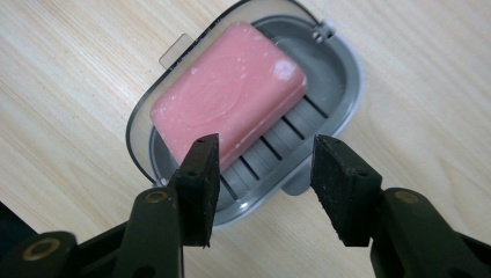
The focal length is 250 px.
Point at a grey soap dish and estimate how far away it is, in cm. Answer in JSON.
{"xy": [271, 153], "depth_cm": 17.3}
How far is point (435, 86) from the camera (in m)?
0.173
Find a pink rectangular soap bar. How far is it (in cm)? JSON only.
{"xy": [241, 86], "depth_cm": 15.5}
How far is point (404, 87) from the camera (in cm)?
17.4
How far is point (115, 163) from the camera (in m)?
0.194
